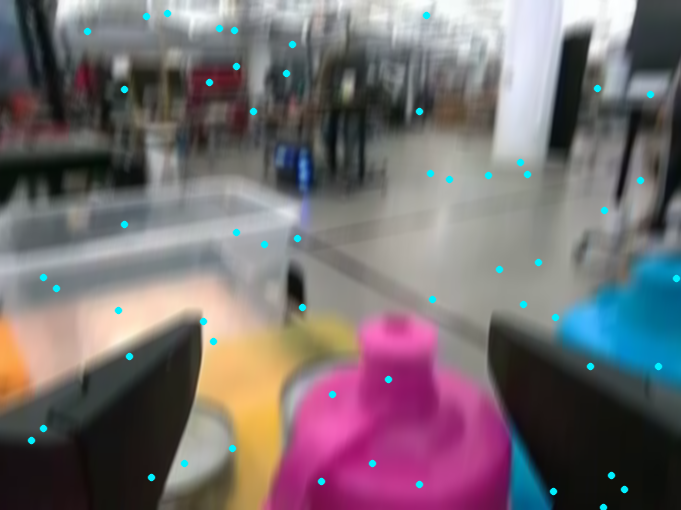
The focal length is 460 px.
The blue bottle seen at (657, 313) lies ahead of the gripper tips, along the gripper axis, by 15 millimeters.
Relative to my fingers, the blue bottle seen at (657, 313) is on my right.
